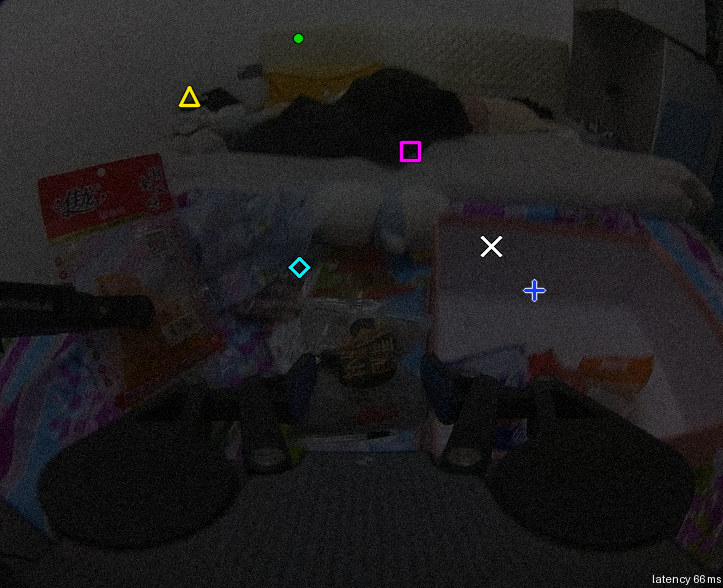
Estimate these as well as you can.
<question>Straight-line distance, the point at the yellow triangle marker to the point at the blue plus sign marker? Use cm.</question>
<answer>Close to 212.6cm.</answer>
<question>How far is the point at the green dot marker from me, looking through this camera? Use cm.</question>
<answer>Approximately 151.7cm.</answer>
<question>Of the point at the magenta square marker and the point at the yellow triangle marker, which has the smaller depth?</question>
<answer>The point at the magenta square marker is the nearer one.</answer>
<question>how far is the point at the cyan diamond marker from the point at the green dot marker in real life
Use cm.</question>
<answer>Just about 170.1cm.</answer>
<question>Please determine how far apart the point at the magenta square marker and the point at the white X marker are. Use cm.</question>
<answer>Estimated: 46.6cm.</answer>
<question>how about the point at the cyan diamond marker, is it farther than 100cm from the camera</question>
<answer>No.</answer>
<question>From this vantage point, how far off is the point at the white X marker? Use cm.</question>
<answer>41.4cm or so.</answer>
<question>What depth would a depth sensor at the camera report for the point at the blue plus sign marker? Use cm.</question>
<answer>Estimated at 43.9cm.</answer>
